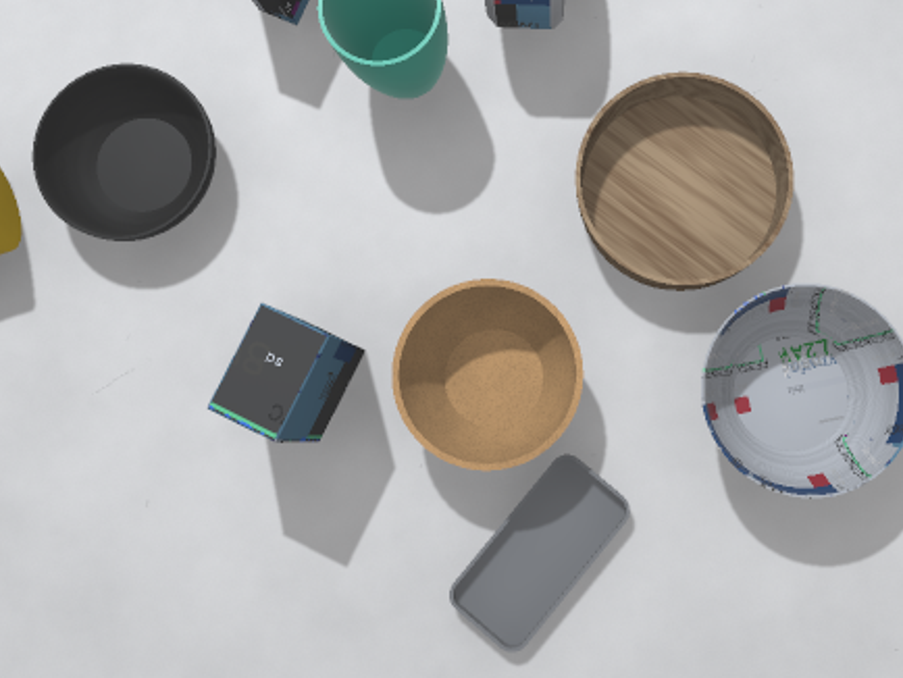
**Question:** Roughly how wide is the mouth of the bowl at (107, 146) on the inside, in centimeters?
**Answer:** 8.3

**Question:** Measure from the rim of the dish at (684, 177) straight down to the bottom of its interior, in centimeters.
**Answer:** 2.7

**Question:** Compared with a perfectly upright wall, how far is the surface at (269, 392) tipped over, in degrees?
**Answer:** 90

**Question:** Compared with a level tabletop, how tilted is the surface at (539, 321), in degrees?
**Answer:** 68

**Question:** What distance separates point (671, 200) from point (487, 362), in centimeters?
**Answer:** 11.9

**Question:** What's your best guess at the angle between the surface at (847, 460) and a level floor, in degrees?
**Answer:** 62

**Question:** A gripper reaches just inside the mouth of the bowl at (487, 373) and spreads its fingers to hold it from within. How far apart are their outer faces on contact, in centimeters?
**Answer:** 7.9

